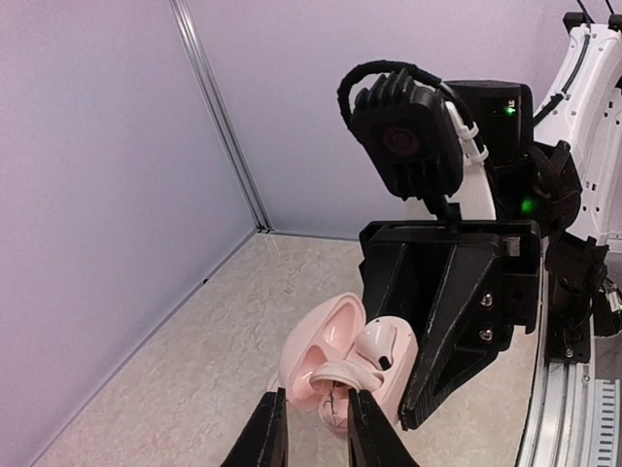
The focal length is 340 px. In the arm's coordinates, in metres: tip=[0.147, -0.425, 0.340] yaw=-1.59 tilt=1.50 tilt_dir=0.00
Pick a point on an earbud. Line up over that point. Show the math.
Earbud: pixel (374, 341)
Going straight down, the gripper lands: below the picture
Error right in the picture ≈ 0.021 m
Error up in the picture ≈ 0.021 m
Picture right, in the arm's axes = (cos(yaw), sin(yaw)) = (cos(-1.59), sin(-1.59)) = (-0.019, -1.000)
Picture up, in the arm's axes = (-sin(yaw), cos(yaw)) = (1.000, -0.019)
Move = error right × picture right + error up × picture up = 0.021 × (-0.019, -1.000) + 0.021 × (1.000, -0.019) = (0.021, -0.021) m
New position = tip + move = (0.147, -0.425) + (0.021, -0.021) = (0.168, -0.446) m
Distance to move = √(0.021² + (-0.021)²) = 0.030 m
Lined up before moving (within 0.02 m)? 0.030 ≥ 0.02, so no
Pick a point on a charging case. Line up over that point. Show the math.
Charging case: pixel (316, 381)
Going straight down, the gripper lands: below the picture
Error right in the picture ≈ 0.000 m
Error up in the picture ≈ 0.011 m
Picture right, in the arm's axes = (cos(yaw), sin(yaw)) = (cos(-1.59), sin(-1.59)) = (-0.019, -1.000)
Picture up, in the arm's axes = (-sin(yaw), cos(yaw)) = (1.000, -0.019)
Move = error right × picture right + error up × picture up = 0.000 × (-0.019, -1.000) + 0.011 × (1.000, -0.019) = (0.011, 0.000) m
New position = tip + move = (0.147, -0.425) + (0.011, 0.000) = (0.158, -0.425) m
Distance to move = √(0.011² + 0.000²) = 0.011 m
Lined up before moving (within 0.02 m)? 0.011 < 0.02, so yes
